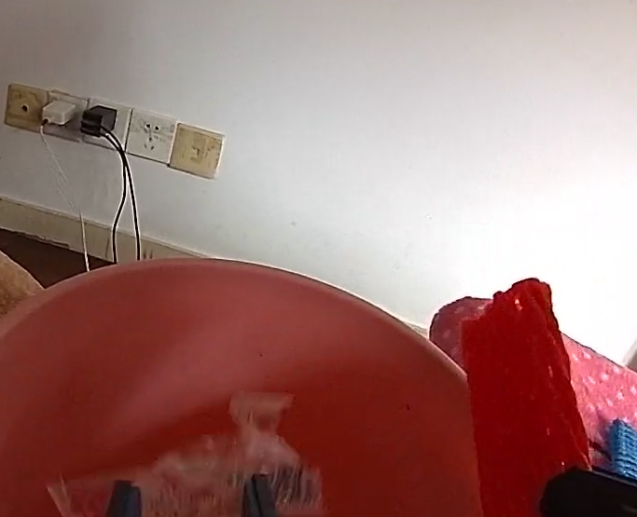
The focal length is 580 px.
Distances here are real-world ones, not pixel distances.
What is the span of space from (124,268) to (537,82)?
859 millimetres

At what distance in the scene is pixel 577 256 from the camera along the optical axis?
40.66 inches

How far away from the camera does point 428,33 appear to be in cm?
88.0

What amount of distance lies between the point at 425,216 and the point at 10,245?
82.3 cm

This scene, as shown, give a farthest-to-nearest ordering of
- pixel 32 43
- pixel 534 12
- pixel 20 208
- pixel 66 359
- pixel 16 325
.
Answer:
pixel 20 208
pixel 32 43
pixel 534 12
pixel 66 359
pixel 16 325

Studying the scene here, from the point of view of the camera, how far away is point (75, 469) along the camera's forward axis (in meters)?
0.25

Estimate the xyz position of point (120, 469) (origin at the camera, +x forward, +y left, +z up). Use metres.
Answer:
(0.274, 0.102, -0.110)

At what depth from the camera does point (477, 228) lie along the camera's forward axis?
1.03 m

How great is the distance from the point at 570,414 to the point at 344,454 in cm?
15.8

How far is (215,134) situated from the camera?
0.99 meters

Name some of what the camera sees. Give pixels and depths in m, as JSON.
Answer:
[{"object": "pink basin", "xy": [187, 331], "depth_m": 0.269}]

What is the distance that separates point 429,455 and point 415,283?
0.86 m

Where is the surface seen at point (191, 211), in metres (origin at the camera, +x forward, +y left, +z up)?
(1.069, 0.237, 0.090)

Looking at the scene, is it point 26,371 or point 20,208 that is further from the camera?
point 20,208

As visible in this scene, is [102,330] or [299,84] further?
[299,84]

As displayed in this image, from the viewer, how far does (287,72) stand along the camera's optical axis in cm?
93.1

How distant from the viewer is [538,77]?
89.2 cm

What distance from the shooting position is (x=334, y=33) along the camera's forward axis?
89.5 centimetres
